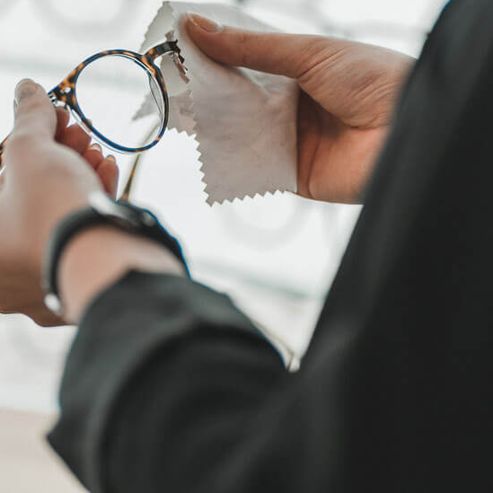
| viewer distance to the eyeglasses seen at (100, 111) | 55.0 centimeters |
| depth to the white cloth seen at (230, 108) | 54.0 centimeters |
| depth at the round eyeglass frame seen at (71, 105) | 53.6 centimeters |
